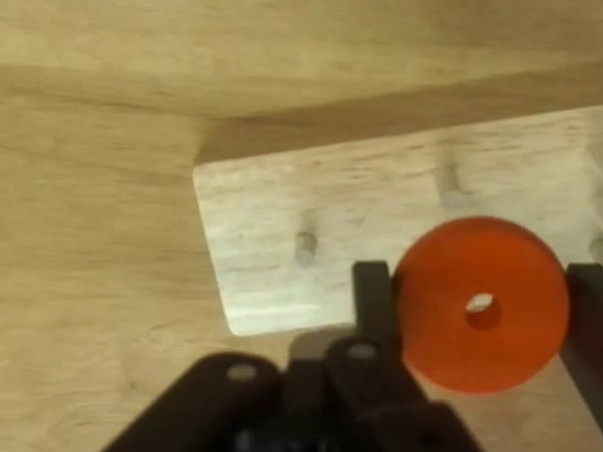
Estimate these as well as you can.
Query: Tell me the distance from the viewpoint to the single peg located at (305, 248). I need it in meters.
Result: Roughly 0.220 m from the viewpoint.
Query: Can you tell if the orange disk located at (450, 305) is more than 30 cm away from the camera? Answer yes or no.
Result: no
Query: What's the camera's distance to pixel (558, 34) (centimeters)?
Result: 20.8 cm or so.
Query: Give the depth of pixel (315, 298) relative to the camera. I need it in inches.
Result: Maybe 9.1 in.
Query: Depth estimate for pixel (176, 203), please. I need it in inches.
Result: Somewhere near 9.1 in.
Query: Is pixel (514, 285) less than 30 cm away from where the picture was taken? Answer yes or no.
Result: yes
